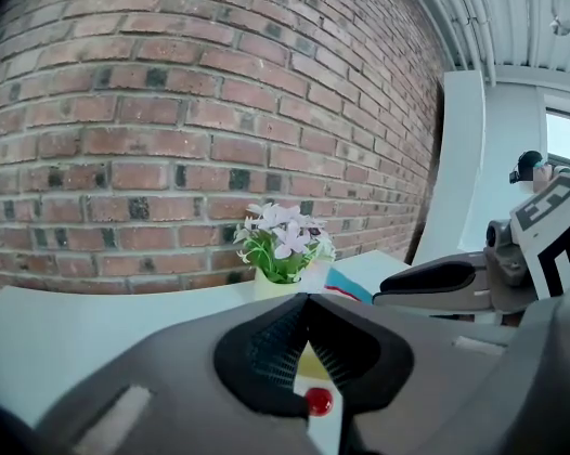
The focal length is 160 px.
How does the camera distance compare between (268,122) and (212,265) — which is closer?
(268,122)

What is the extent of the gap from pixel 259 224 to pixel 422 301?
235 millimetres

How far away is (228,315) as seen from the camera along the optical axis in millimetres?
77

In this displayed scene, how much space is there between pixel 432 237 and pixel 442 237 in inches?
2.40

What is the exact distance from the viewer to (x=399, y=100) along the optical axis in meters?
0.45

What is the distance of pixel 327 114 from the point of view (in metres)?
0.35

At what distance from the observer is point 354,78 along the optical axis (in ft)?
1.11

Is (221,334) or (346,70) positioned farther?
(346,70)

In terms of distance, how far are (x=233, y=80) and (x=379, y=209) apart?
2.099 ft

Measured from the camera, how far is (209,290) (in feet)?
1.08

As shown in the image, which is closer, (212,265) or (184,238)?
(184,238)

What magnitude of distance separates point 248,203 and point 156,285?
0.27 metres

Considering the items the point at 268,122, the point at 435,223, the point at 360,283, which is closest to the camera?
the point at 268,122

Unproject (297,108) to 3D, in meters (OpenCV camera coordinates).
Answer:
(0.023, -0.264, 0.311)

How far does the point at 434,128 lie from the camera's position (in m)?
0.67

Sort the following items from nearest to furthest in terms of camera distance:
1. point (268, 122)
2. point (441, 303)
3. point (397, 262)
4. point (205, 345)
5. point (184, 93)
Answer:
point (205, 345) < point (441, 303) < point (184, 93) < point (268, 122) < point (397, 262)

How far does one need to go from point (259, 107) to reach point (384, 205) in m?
0.59

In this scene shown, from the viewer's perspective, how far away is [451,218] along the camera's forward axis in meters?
0.67

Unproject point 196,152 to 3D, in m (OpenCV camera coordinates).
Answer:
(-0.161, -0.132, 0.262)

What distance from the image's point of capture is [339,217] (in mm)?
492

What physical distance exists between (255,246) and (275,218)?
0.06m

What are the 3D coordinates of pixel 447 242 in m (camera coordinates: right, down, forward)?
(0.943, 0.103, 0.698)

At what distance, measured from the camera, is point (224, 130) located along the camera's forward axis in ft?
0.88
